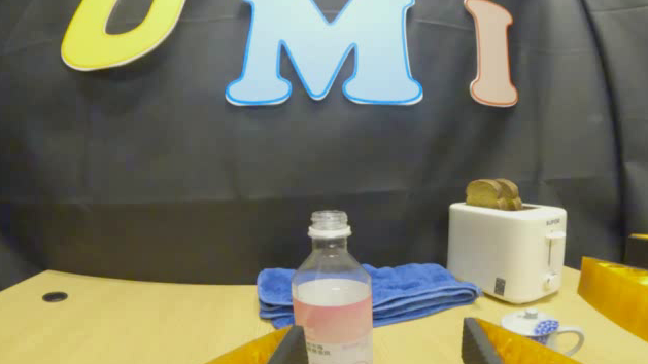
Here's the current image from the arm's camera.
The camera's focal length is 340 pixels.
Q: How distant is the teapot at 543,328 from the spot at pixel 427,138?
A: 46.2 centimeters
Q: Find the distance between the teapot at 543,328 and the camera.
A: 23.6 centimeters
Q: The spot at pixel 282,128 to the spot at pixel 99,147, how far?
A: 39.6 centimeters
Q: Using depth, how far is the spot at pixel 397,231 from the spot at pixel 624,146?
A: 65.2 centimeters
Q: What's the depth to the spot at pixel 624,146?
A: 57.0 centimeters
